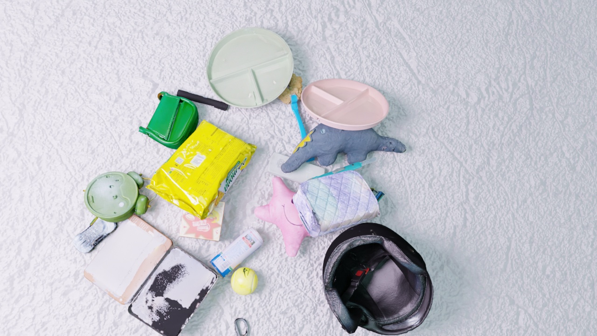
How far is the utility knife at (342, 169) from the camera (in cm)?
111.1
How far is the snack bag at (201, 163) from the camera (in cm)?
101.1
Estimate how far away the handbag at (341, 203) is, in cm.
104.7
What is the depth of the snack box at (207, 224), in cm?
102.9
